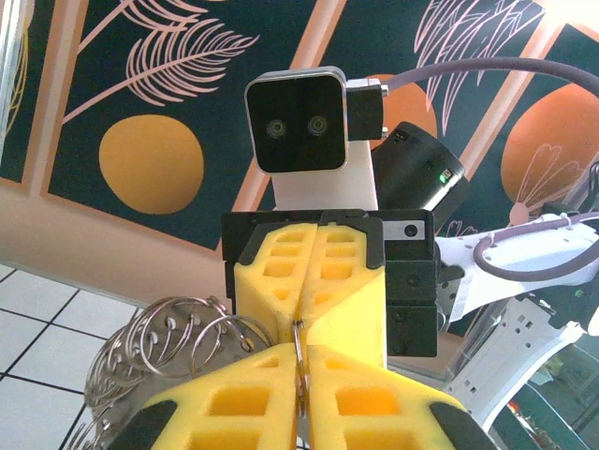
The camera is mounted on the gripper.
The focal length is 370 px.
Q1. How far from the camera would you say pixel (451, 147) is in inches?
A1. Estimated at 26.6 in.

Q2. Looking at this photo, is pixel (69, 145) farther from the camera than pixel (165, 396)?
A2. yes

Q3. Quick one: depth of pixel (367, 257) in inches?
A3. Close to 4.9 in.

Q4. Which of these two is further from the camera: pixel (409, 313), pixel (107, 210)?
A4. Pixel (107, 210) is farther.

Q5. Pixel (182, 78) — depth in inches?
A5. I'd say 23.3 in.

